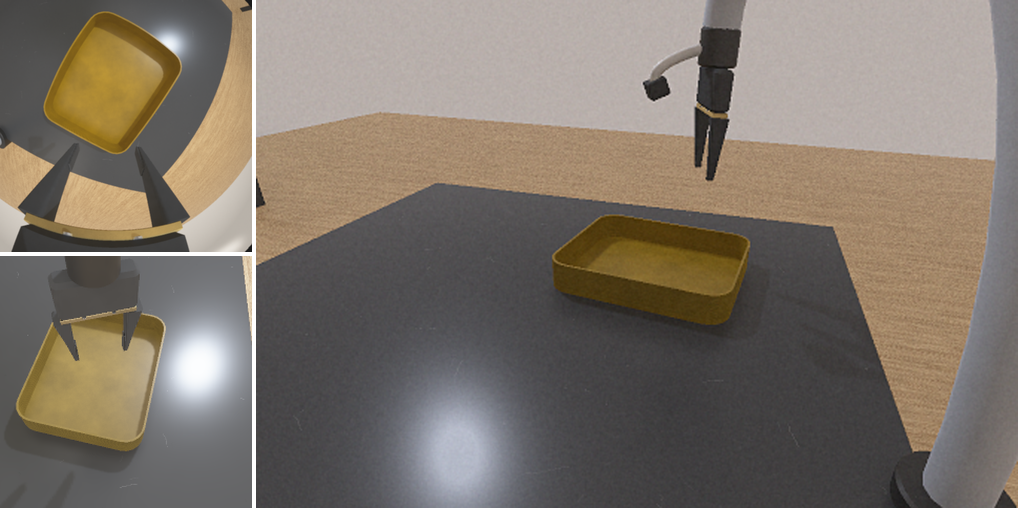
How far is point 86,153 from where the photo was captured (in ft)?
1.028

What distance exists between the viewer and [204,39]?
22.3cm

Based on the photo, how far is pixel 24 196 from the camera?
139.4cm

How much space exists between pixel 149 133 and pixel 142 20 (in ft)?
0.984

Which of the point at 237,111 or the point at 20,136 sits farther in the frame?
the point at 237,111

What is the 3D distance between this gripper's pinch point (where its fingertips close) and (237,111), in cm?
211.9

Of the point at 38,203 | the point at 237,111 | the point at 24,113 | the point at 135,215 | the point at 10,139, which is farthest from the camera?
the point at 135,215

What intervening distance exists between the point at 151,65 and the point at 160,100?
8.7 cm

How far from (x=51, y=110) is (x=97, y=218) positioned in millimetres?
2514

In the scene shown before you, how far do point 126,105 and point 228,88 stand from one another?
162.0 cm

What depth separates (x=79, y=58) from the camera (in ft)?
0.702

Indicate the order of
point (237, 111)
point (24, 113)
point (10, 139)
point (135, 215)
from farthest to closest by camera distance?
point (135, 215)
point (237, 111)
point (10, 139)
point (24, 113)

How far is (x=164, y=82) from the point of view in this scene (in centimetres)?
25.9

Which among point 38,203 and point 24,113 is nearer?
point 38,203

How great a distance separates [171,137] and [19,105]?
18.35 inches

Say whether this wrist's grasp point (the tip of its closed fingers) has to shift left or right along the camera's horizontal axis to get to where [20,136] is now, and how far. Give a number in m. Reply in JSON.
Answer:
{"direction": "left", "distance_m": 0.324}

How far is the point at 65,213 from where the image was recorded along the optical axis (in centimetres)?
166.2

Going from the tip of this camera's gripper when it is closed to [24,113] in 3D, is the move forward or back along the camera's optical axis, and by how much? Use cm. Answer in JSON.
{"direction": "forward", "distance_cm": 11.7}

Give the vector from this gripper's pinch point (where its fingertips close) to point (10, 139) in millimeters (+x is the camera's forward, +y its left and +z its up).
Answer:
(137, 389, -25)

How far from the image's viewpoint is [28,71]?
0.651 feet

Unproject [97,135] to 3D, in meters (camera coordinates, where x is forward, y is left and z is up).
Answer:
(0.292, 0.074, -0.026)

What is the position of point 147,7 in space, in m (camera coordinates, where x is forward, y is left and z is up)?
(0.179, -0.072, 0.303)

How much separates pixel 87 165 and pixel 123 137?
0.490 feet

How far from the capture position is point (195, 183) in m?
1.653

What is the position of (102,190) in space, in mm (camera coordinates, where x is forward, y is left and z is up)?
(1375, 294, -880)

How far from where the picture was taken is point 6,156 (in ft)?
3.280
